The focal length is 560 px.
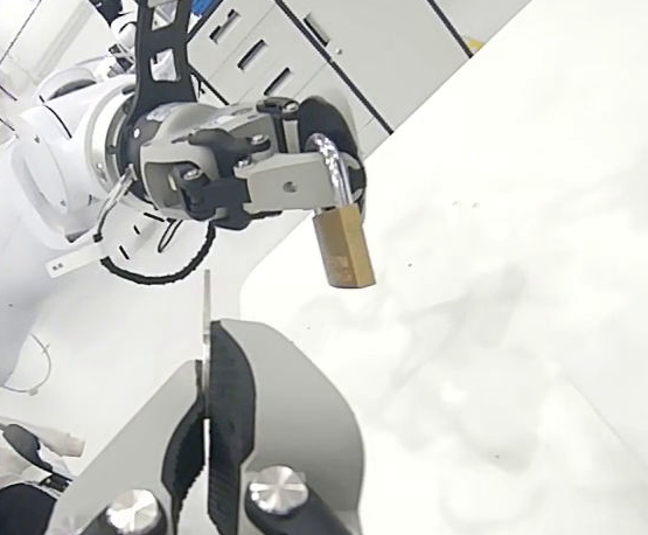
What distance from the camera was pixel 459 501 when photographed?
282 millimetres

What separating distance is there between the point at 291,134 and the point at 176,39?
0.095m

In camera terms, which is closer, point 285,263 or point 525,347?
point 525,347

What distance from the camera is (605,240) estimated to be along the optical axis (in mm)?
340

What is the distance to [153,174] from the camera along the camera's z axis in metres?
0.278

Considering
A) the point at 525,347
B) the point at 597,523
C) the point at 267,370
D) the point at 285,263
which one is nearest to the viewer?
the point at 267,370

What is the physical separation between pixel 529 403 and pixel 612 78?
0.250m

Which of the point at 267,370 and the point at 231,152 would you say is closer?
the point at 267,370

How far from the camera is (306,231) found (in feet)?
2.155

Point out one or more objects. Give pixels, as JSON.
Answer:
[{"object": "key", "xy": [204, 307]}]

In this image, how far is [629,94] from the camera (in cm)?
41.3

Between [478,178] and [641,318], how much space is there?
0.208 metres

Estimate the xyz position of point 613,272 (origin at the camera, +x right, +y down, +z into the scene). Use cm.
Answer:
(14.3, 0.4, 32.1)

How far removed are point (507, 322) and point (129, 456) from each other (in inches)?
11.60

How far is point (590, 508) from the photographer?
0.790 ft

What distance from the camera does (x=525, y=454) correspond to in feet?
0.909

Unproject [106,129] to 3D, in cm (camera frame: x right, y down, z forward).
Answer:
(-12.2, -8.3, 32.2)

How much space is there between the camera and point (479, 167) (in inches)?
19.05
